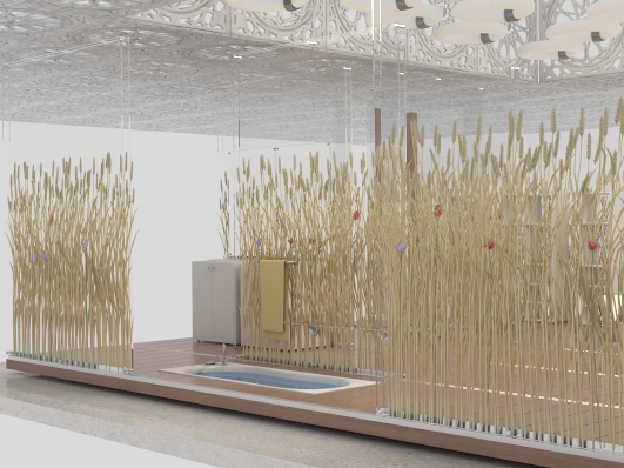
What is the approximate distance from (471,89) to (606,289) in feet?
4.27

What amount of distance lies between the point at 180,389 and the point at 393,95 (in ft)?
9.09

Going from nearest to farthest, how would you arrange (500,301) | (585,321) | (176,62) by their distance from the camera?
(585,321), (500,301), (176,62)

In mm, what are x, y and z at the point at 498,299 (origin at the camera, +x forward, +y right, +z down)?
(5627, 984, 346)

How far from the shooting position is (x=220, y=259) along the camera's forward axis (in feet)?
34.6

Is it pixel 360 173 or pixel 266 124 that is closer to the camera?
pixel 360 173

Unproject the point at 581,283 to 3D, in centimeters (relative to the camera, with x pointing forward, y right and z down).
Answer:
(530, 133, 25)

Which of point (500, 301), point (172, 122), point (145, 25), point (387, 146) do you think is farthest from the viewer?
point (172, 122)

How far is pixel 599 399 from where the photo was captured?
5236 mm

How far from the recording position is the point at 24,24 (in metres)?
8.26

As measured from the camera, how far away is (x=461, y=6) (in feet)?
18.9

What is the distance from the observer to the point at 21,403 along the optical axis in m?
7.70

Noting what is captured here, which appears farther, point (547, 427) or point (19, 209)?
point (19, 209)

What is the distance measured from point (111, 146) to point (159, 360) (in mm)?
1963

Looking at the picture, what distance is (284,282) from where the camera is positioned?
27.6 feet

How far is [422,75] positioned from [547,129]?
0.86m

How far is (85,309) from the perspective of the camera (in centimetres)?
829

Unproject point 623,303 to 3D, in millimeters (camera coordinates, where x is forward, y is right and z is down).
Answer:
(5150, 1487, 336)

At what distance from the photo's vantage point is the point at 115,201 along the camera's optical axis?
26.2ft

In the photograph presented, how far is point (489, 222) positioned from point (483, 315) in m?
0.50

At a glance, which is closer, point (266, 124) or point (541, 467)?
point (541, 467)

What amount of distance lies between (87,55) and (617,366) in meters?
4.92

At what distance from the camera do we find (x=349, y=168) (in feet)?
26.2
